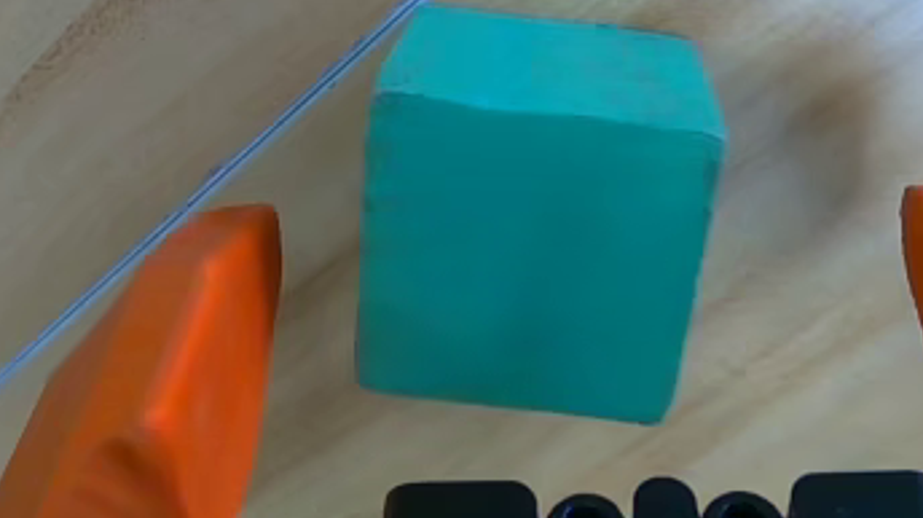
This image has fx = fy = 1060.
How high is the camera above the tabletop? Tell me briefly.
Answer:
It's 153 mm up.
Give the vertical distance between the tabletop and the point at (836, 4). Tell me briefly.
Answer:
It's 0 mm up.
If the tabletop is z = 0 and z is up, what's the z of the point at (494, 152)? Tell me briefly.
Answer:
It's 41 mm up.
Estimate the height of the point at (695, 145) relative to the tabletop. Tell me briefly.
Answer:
It's 41 mm up.
